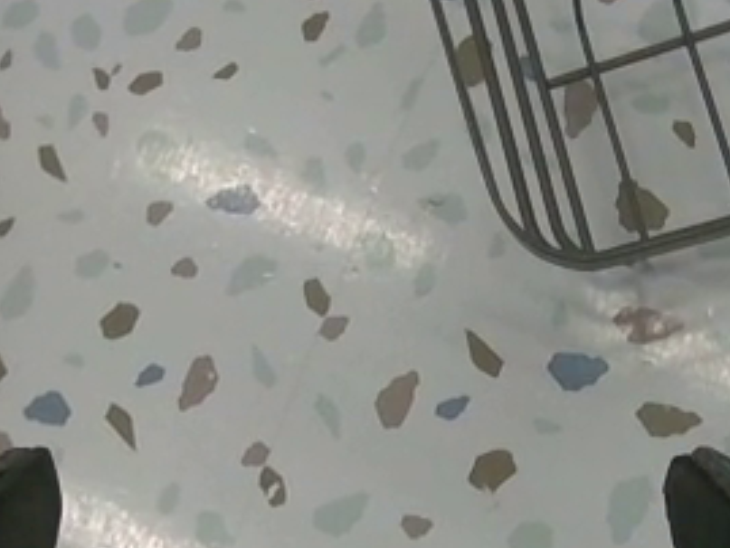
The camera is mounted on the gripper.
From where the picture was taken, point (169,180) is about 39.5cm away.
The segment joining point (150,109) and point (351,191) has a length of 8.7cm.
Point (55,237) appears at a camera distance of 40.3cm.
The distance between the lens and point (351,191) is 37.6cm.
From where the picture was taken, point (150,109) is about 40.3cm away.
